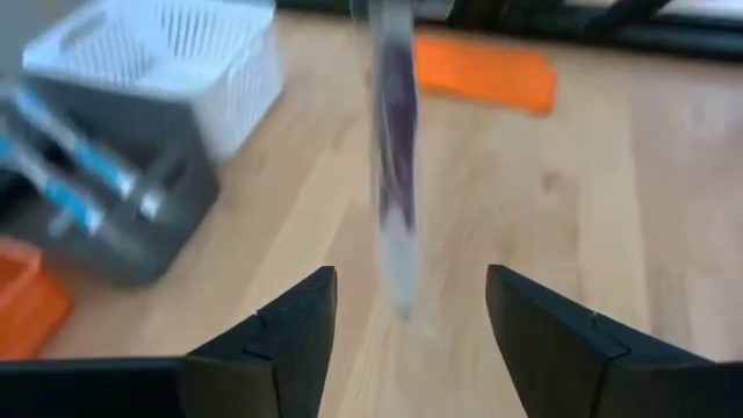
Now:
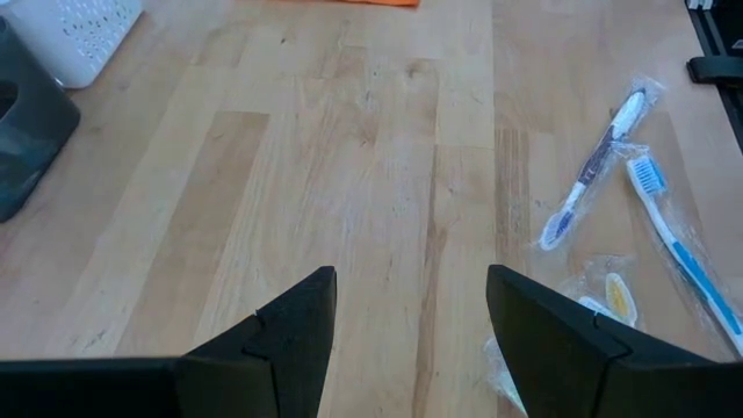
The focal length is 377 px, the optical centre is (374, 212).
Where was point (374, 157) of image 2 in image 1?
hidden
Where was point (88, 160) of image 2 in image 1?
[224, 236]
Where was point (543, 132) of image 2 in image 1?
[704, 272]
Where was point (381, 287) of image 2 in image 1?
out of view
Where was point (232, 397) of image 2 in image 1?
on the gripper
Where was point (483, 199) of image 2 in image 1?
hidden
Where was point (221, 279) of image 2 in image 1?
[352, 393]
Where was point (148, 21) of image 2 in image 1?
[284, 101]
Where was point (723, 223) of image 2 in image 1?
out of view
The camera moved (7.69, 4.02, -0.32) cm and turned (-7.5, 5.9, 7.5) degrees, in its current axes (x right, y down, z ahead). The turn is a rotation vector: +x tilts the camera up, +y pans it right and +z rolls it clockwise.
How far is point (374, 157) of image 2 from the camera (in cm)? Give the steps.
Same point in image 1: hidden, so can't triangulate
Depth ≈ 29.4 cm
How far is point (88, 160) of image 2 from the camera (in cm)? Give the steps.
Same point in image 1: (224, 236)
Lens distortion: small
With the camera's turn undone = (224, 236) rotated by (7.5, -5.9, -7.5) degrees = (179, 210)
Shift in x = 179 - 88 = 91 px
Pixels from centre = 179 - 374 = -195 px
Depth = (focal length · move right - pixels from centre · move ahead) / shift = (377 · 7.69 - (-195) · (-0.32)) / 91 = (2899.13 - 62.4) / 91 = 2836.73 / 91 = 31.2 cm
